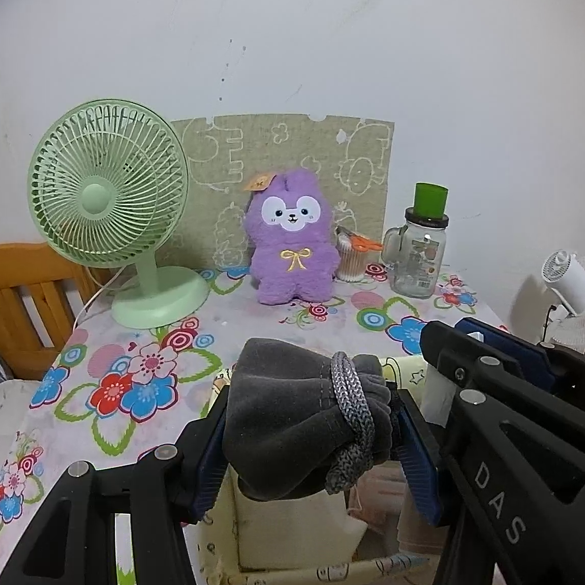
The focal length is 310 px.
[request] An instruction says 'move ___ from the green fan to reach the dark grey drawstring pouch' in the camera's view. Which word would make it wrong, left or right?
[reply] left
[request] Does a rightward nudge carry the green fan toward the centre or away from the centre of the image?
[reply] toward the centre
[request] If someone subtracted the length of the purple plush toy from the length of the dark grey drawstring pouch and got a positive number, did they make an error?
[reply] yes
[request] Would the purple plush toy need a longer hook than the dark grey drawstring pouch to pull it in to the camera?
[reply] yes
[request] If a ripple spread out evenly in all directions from the camera, which object would it pass second, the purple plush toy or the dark grey drawstring pouch?
[reply] the purple plush toy
